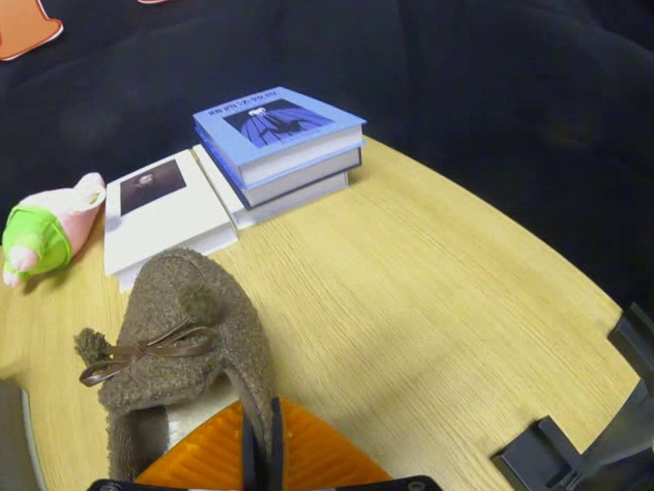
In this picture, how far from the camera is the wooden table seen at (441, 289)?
Around 31.9 centimetres
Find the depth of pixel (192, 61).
Around 57.1 centimetres
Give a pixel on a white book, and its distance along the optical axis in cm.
(162, 211), 40.2 centimetres
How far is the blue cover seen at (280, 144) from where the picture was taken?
Around 36.3 centimetres
